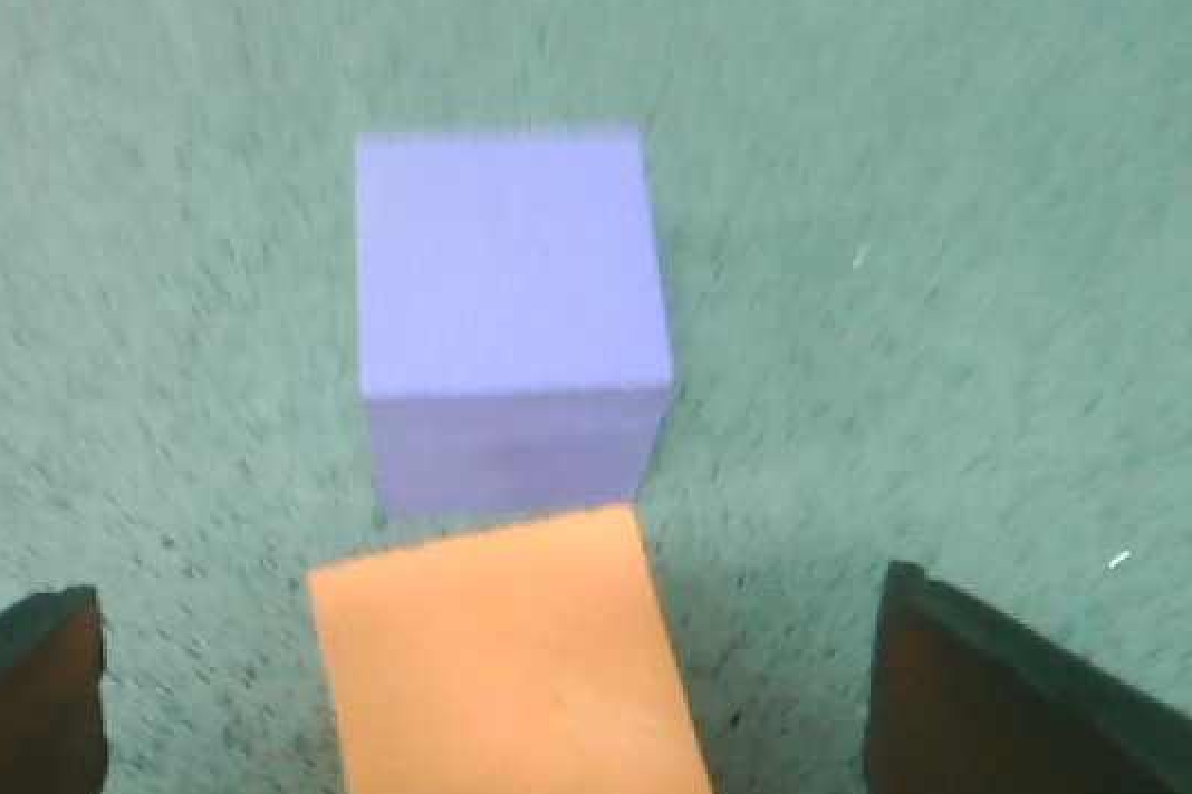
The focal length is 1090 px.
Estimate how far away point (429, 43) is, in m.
0.326
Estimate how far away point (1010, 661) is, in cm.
8.0
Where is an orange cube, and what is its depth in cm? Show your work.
Pixel: (525, 770)
Edge pixels: (345, 767), (682, 689)
Size in the image = sqrt((682 - 345)**2 + (767 - 689)**2) = 346 px
Actual size ~ 5.6 cm
Distance from the camera = focal length * actual size / size in the image = 1090 * 5.6 / 346 = 17.6 cm
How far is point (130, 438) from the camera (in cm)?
26.7
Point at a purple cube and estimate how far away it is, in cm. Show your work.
Pixel: (514, 340)
Edge pixels: (362, 326), (663, 316)
Size in the image = sqrt((663 - 362)**2 + (326 - 316)**2) = 301 px
Actual size ~ 5.9 cm
Distance from the camera = focal length * actual size / size in the image = 1090 * 5.9 / 301 = 21.4 cm
